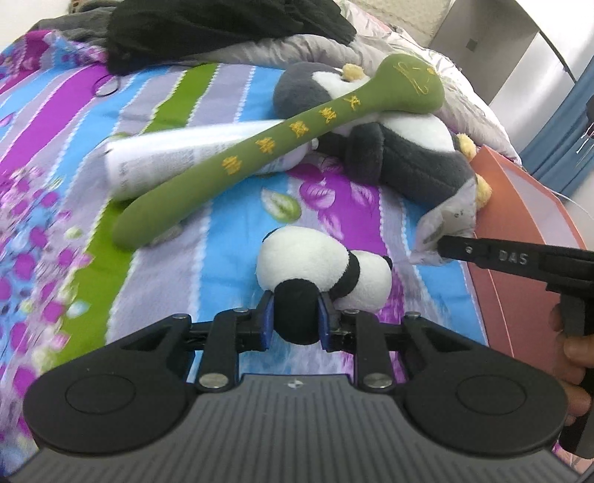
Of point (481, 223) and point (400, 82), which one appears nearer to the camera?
point (400, 82)

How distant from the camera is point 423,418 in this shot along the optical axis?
4.4 centimetres

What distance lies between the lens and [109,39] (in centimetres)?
32.3

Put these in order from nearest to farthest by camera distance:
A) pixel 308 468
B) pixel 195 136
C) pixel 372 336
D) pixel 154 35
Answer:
pixel 308 468 → pixel 372 336 → pixel 195 136 → pixel 154 35

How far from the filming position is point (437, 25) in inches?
53.66

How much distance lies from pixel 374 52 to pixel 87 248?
2.048ft

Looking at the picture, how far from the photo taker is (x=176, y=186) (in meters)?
0.219

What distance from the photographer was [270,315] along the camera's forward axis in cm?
11.6

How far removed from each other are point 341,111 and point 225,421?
0.943ft

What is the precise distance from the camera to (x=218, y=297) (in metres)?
0.210

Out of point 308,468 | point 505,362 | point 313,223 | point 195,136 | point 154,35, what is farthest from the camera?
point 154,35

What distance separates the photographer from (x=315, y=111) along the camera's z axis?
26.4cm

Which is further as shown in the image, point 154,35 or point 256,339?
point 154,35

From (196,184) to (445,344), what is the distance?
0.700ft

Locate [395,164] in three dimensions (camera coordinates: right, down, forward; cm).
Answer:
(12.0, -8.5, 31.6)

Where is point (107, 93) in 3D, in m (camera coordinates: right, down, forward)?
(-0.295, -0.218, 0.316)

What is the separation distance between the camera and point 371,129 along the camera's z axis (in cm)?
30.8

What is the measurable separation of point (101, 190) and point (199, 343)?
0.741 ft

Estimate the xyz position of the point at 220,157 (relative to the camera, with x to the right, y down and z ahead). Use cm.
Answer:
(-6.7, -6.7, 23.2)

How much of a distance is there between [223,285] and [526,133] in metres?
2.586

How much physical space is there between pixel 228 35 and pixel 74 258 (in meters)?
0.427

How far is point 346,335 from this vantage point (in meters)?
0.098

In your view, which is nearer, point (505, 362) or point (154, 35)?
point (505, 362)
